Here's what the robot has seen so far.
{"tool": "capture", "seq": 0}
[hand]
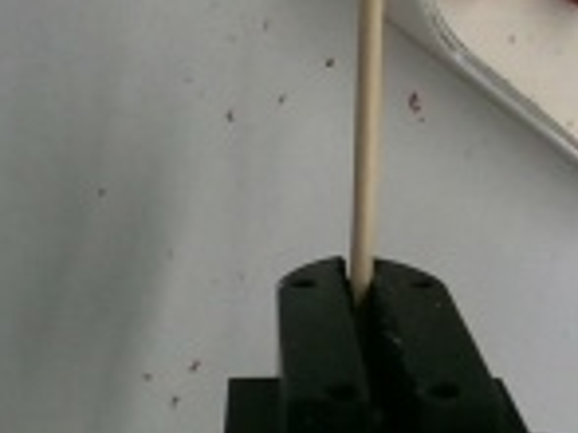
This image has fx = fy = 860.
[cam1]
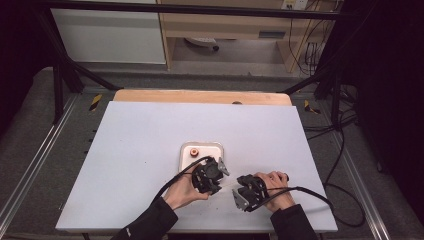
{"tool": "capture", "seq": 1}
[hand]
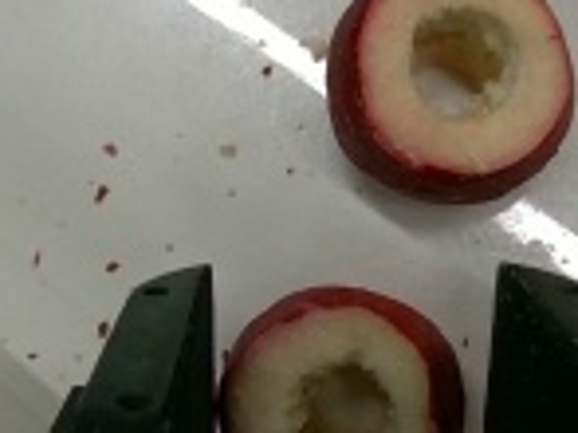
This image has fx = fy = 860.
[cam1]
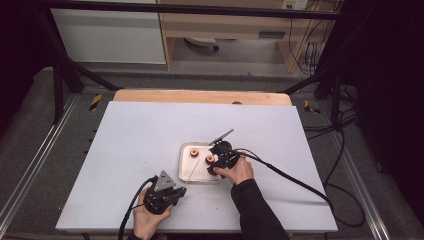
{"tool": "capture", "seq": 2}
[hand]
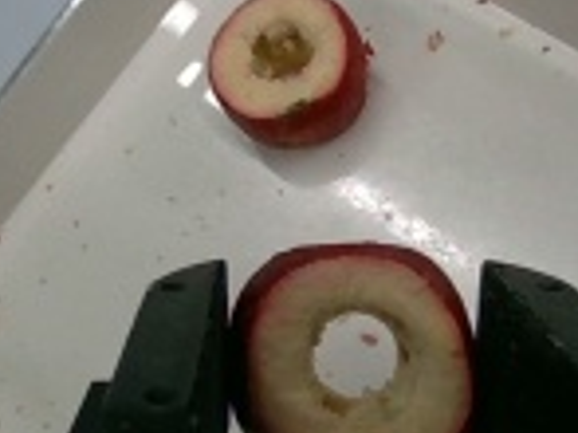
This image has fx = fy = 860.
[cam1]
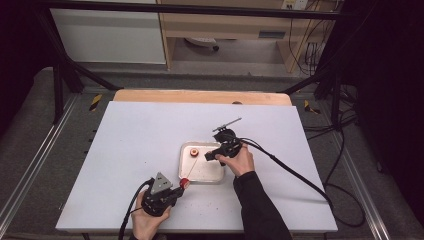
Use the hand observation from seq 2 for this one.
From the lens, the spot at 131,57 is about 0.192 meters away.
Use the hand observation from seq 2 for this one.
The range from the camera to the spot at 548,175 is 0.157 meters.
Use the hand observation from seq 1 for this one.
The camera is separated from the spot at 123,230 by 0.128 meters.
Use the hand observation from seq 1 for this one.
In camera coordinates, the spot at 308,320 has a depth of 0.102 meters.
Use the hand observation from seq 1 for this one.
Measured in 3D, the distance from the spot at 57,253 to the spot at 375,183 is 0.049 meters.
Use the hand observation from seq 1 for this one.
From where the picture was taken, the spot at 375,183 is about 0.122 meters away.
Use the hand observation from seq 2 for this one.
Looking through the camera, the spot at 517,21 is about 0.168 meters away.
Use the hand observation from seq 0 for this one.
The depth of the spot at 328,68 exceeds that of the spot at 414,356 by 0.066 meters.
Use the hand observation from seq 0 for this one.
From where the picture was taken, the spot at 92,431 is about 0.123 meters away.
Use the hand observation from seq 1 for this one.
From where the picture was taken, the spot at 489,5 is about 0.104 meters away.
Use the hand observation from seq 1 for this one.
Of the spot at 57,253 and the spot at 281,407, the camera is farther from the spot at 57,253.
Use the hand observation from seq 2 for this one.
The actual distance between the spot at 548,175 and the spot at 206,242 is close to 0.067 meters.
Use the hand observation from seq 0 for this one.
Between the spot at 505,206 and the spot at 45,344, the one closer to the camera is the spot at 45,344.
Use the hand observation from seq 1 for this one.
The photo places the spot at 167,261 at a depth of 0.126 meters.
